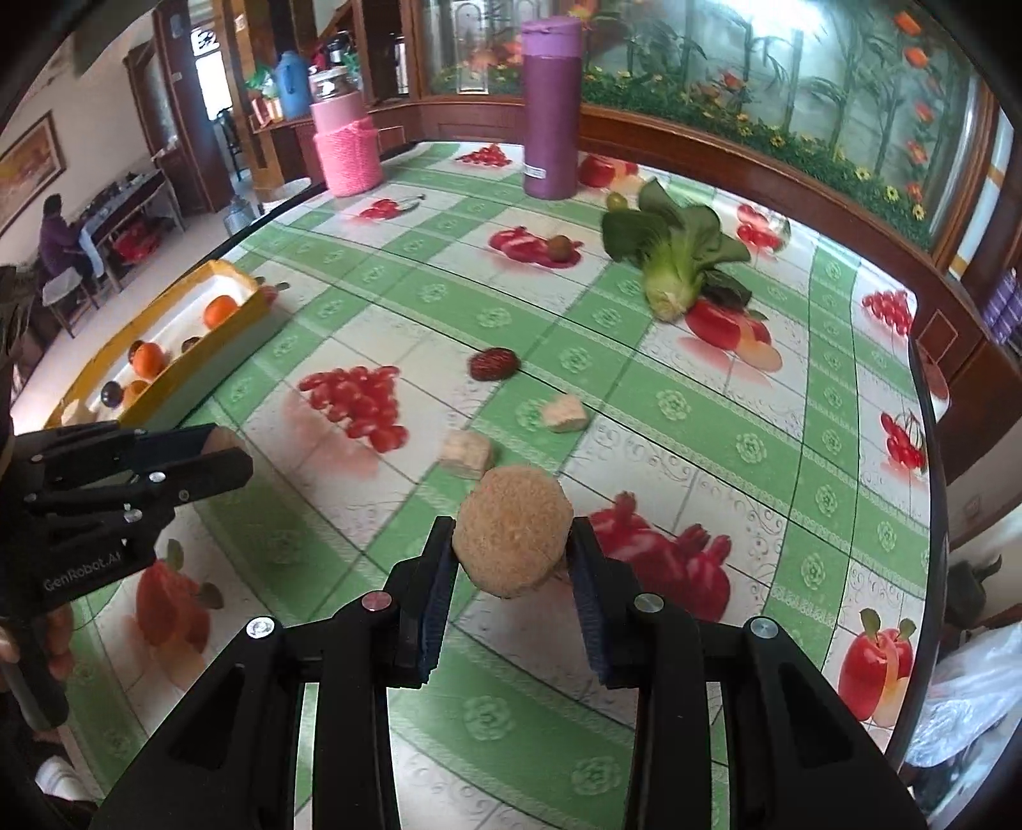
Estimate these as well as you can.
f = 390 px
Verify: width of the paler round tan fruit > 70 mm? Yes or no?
No
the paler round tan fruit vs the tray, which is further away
Farther: the tray
